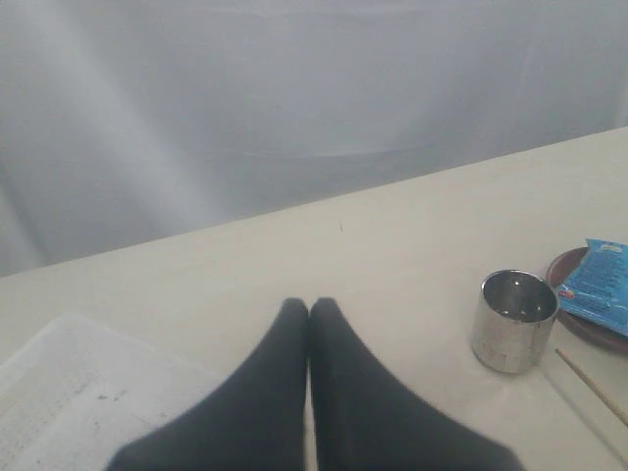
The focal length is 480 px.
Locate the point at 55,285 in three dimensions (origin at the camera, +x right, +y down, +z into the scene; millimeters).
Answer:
(-325, 90, 618)

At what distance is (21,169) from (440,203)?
2.234 ft

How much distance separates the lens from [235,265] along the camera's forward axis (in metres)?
0.621

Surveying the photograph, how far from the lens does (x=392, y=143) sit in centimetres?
103.0

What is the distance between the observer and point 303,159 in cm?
99.2

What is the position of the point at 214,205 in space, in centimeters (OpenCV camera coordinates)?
(-19.9, -1.7, 98.3)

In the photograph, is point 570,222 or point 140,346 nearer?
point 140,346

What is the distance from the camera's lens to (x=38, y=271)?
25.33 inches

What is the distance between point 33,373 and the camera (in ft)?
1.413

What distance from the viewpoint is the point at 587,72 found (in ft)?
3.388

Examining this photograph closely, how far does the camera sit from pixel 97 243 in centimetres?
93.5

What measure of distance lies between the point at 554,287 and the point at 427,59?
558 millimetres

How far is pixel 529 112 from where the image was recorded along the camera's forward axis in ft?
3.485

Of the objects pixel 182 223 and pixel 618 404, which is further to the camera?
pixel 182 223

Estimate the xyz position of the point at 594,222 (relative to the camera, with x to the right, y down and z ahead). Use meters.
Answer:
(0.369, 0.011, 0.639)

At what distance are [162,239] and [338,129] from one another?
0.449 metres

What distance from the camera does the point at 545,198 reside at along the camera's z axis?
0.687 metres

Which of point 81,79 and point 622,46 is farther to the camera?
point 622,46

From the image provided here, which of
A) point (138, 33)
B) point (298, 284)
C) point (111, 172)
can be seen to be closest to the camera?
point (298, 284)

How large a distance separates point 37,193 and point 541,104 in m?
1.014

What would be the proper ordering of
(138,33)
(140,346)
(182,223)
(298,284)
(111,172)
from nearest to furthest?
(140,346)
(298,284)
(138,33)
(111,172)
(182,223)

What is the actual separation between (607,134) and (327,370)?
2.962 feet

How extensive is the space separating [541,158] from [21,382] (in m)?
0.747
